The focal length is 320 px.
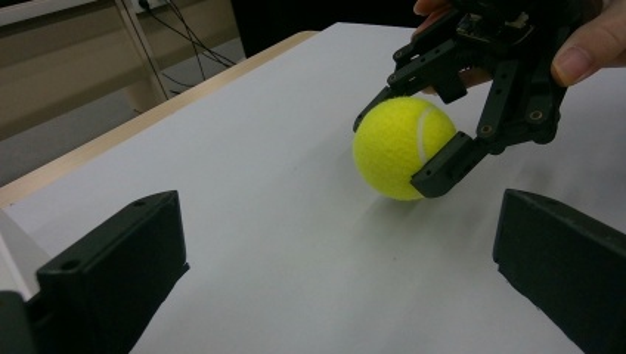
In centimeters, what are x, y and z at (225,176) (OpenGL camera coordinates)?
(-8.8, 0.1, -32.2)

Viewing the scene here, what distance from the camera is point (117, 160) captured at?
371 mm

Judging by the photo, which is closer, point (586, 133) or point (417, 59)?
point (417, 59)

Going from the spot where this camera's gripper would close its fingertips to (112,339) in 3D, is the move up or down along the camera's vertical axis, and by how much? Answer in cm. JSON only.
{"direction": "down", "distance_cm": 2.2}

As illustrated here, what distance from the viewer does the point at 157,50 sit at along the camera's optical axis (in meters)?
1.200

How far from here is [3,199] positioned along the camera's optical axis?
37.8 centimetres

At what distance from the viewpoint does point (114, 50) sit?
3.471ft

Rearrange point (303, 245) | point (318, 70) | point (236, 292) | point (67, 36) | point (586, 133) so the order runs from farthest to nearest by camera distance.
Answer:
1. point (67, 36)
2. point (318, 70)
3. point (586, 133)
4. point (303, 245)
5. point (236, 292)

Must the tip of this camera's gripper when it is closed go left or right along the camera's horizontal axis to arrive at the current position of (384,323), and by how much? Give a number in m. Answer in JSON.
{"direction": "right", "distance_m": 0.033}

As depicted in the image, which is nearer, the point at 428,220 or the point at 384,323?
the point at 384,323

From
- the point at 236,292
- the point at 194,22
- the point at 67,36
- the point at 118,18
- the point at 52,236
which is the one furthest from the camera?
the point at 194,22

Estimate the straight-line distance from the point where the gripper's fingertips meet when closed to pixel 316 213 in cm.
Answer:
15.8

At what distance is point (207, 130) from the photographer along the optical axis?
39.8cm

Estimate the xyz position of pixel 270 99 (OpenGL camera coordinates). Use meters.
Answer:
(-0.059, 0.108, -0.445)

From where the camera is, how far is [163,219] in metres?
0.073

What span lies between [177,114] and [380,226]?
13.04 inches

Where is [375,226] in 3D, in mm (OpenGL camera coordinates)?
(49, -39, -252)

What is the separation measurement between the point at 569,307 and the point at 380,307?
0.470 ft

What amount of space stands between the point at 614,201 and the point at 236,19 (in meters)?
1.401

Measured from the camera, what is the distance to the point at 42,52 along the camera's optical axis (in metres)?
0.936

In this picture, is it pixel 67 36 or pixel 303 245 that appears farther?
pixel 67 36

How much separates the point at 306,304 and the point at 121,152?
1.008 feet

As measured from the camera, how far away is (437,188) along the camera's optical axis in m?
0.181

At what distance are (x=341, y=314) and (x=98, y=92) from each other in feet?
3.947

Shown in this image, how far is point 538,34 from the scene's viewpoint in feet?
0.578

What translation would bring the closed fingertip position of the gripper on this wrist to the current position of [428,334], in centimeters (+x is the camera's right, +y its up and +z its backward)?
(5.8, -8.4, -7.2)

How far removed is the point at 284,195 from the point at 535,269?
0.228 metres
